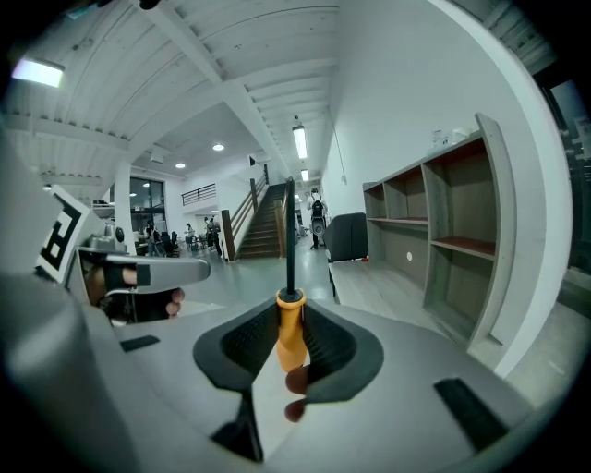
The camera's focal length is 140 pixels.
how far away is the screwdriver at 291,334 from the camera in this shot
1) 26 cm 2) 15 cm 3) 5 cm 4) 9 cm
4
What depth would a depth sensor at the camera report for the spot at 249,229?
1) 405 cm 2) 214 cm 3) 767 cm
1
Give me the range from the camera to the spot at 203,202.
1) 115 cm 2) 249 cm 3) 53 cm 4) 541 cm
4
